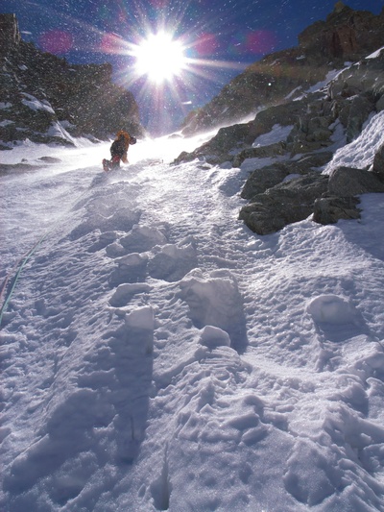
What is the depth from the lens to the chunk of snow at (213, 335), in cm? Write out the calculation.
Edge pixels: (199, 337), (230, 337)
Actual size across the line of sight ≈ 34.9 cm
Apparent size = 230 − 199 = 31 px
Focal length ≈ 290 px
Depth = focal length × actual size ÷ apparent size = 290 × 34.9 ÷ 31 = 326.5 cm
